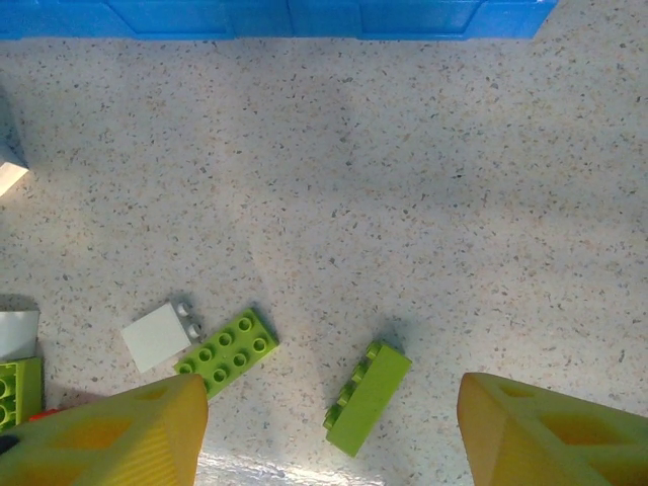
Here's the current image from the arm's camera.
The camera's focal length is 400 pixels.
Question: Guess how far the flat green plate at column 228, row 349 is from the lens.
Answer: 25.5 centimetres.

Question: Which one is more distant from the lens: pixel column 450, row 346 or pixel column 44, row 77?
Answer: Pixel column 44, row 77.

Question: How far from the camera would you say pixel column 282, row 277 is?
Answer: 26.7 centimetres.

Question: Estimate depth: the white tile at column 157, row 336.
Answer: 25.3 centimetres.

